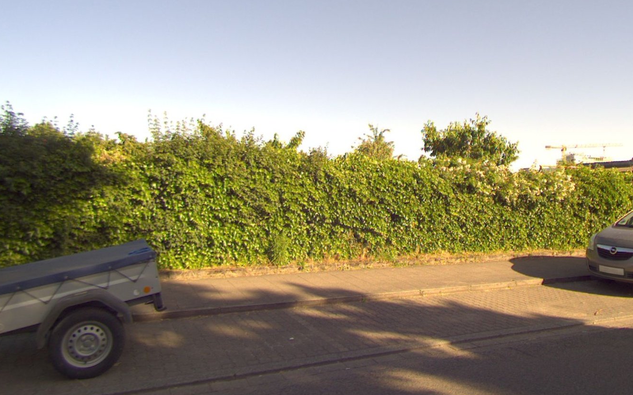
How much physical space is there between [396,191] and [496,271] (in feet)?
8.48

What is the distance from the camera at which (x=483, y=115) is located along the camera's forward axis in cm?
1929

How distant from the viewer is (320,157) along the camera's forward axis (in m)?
9.05

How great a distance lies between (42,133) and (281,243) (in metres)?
4.10

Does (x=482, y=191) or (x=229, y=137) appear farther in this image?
(x=482, y=191)

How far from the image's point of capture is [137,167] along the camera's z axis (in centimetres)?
768

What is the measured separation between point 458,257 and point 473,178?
2.41m

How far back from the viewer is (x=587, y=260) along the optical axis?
7.78 m

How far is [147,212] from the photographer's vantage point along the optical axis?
7.84m

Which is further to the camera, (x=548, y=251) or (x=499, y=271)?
(x=548, y=251)

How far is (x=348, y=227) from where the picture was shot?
9270 millimetres

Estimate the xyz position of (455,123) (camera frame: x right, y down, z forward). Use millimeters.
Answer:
(6297, -3221, 20851)

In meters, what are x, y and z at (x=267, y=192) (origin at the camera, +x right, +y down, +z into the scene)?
(-0.86, -0.08, 8.42)

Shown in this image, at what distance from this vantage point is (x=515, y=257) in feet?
29.4

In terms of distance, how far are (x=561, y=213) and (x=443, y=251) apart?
159 inches

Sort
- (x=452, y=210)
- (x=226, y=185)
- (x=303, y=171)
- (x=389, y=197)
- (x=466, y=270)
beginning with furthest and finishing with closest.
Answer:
(x=452, y=210) > (x=389, y=197) > (x=303, y=171) > (x=226, y=185) > (x=466, y=270)

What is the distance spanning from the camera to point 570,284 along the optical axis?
24.0 ft

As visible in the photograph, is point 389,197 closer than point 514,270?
No

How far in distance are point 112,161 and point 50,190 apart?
0.94m

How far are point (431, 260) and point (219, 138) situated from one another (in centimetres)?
429

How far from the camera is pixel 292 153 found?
29.0 feet

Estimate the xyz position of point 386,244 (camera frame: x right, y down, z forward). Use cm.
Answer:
(140, 90, 923)

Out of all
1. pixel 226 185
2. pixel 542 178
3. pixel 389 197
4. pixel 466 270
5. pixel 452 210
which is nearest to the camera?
pixel 466 270
